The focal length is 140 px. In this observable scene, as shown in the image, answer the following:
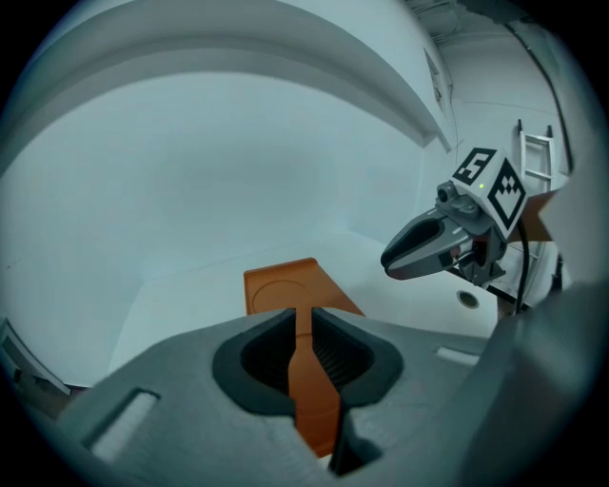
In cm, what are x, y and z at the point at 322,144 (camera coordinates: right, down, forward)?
(5.9, -33.2, 42.7)

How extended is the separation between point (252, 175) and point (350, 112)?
452mm

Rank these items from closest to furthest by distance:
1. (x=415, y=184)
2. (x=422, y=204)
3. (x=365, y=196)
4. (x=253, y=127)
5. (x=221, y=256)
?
(x=253, y=127) → (x=221, y=256) → (x=365, y=196) → (x=415, y=184) → (x=422, y=204)

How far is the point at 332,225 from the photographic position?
58.8 cm

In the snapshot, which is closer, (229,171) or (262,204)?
(229,171)

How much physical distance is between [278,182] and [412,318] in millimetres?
513

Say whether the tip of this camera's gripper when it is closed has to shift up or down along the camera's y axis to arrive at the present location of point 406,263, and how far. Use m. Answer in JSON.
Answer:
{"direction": "up", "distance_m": 0.029}

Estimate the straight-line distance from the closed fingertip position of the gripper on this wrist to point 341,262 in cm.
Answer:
34.0

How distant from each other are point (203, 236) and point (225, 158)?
0.219 metres

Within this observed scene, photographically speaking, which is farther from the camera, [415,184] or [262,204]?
[415,184]

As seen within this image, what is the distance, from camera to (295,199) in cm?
46.0

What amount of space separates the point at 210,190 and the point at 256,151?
16.1cm

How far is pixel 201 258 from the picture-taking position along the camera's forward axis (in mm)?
369

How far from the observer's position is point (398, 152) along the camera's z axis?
0.644 metres

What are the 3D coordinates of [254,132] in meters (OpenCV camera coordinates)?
(-0.134, -0.295, 0.319)

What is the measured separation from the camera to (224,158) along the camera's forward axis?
0.310 meters

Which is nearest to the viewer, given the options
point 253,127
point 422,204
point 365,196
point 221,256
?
point 253,127

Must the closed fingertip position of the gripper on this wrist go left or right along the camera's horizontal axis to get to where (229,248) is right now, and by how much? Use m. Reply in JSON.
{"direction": "left", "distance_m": 0.235}

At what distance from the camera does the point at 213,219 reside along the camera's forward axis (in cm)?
35.5

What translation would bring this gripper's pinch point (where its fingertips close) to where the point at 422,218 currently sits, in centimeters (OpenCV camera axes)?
(16.4, -8.8, 6.3)

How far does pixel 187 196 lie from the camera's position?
0.978 ft

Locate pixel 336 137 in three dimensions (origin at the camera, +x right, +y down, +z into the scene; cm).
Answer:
(11.4, -37.7, 44.2)

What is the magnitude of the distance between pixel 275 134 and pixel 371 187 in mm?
492

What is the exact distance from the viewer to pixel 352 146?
1.600ft

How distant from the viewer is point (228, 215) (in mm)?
374

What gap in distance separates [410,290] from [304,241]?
377 millimetres

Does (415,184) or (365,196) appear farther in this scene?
(415,184)
